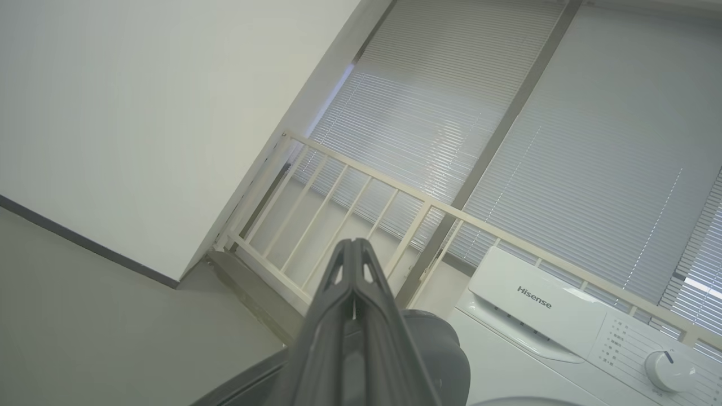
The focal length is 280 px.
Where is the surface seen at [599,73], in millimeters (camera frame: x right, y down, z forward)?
(1028, -541, 1139)

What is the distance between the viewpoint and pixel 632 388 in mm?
325

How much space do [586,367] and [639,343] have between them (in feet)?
0.252

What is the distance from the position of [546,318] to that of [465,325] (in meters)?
0.114

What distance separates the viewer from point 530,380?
1.204 feet

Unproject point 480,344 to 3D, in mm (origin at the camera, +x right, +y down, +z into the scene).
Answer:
(175, 215, 400)

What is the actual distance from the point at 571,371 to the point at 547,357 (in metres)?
0.031

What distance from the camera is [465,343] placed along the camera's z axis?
1.335 feet

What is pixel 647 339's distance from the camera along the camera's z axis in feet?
1.116

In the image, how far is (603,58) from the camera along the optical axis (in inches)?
45.04

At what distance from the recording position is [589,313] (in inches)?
14.67

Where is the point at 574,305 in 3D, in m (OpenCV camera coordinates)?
(0.304, 0.153, 0.382)

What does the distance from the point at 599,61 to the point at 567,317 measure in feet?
4.313

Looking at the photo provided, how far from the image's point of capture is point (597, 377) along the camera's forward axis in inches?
13.46

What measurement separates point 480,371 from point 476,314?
7.7 cm

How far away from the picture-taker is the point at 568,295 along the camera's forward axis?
38.9 centimetres

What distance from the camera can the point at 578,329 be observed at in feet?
1.215
